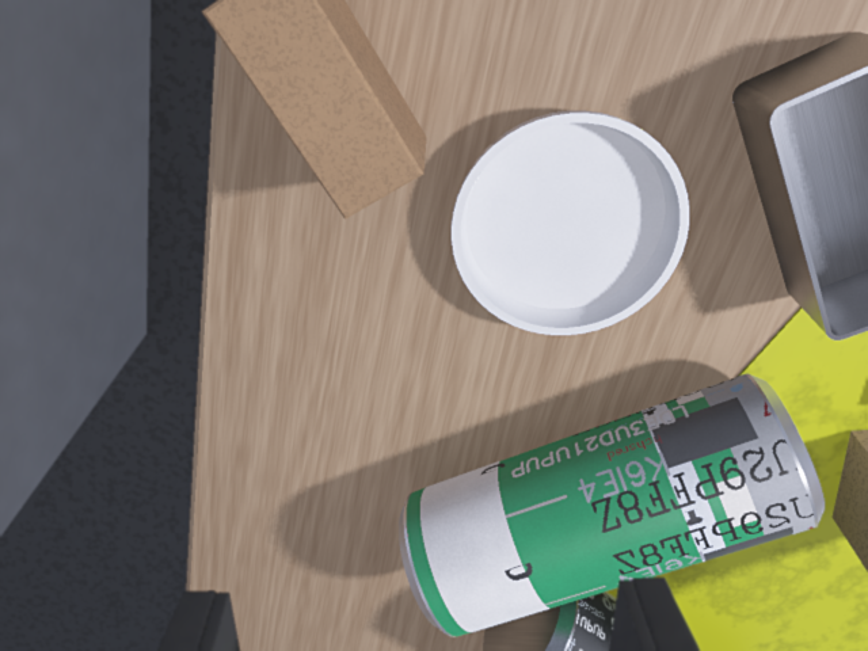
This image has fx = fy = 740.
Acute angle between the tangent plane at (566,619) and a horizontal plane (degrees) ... 70
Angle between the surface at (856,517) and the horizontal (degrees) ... 90
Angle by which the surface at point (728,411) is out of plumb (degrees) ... 11
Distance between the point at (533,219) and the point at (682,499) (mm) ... 98
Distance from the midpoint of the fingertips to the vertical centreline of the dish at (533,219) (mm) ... 45
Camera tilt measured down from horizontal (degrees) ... 61
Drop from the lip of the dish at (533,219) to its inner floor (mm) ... 10
